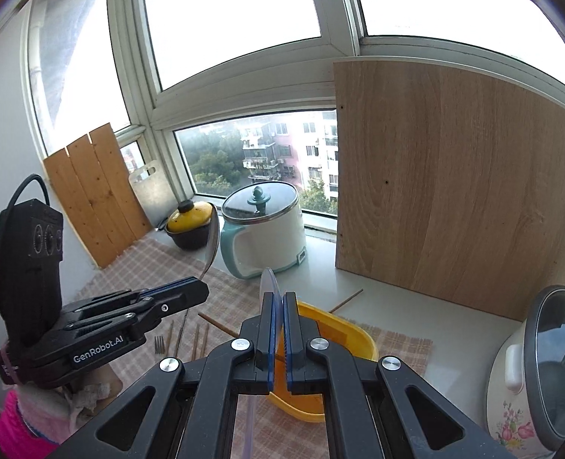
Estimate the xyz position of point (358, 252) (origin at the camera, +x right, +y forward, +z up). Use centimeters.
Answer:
(15.2, 44.4, -4.5)

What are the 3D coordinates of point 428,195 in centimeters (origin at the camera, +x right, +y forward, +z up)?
(23.4, 31.6, 5.6)

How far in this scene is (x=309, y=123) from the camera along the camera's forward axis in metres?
0.487

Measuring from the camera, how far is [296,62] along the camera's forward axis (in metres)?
0.351

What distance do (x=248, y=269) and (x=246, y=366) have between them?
0.418 meters

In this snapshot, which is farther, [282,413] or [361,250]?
[361,250]

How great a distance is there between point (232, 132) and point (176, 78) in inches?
10.85

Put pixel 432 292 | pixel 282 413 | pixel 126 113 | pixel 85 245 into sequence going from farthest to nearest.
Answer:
pixel 126 113
pixel 85 245
pixel 432 292
pixel 282 413

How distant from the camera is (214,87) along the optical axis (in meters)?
0.478

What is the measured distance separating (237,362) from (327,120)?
0.495 m

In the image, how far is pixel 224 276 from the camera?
0.522m

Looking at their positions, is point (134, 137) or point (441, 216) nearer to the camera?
point (441, 216)

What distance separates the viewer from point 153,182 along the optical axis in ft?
2.479

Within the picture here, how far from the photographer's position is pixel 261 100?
1.440ft

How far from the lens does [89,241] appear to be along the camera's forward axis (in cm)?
57.4

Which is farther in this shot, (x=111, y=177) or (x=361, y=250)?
(x=111, y=177)

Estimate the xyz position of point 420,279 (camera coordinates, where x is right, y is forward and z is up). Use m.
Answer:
(0.267, 0.380, -0.093)

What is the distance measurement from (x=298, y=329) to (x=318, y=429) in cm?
28.4

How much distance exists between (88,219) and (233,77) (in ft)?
2.050

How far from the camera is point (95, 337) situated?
0.248 ft

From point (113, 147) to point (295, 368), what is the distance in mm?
840

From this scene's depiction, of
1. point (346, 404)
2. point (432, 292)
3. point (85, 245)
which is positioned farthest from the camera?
point (85, 245)

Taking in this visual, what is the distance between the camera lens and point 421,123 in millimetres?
274
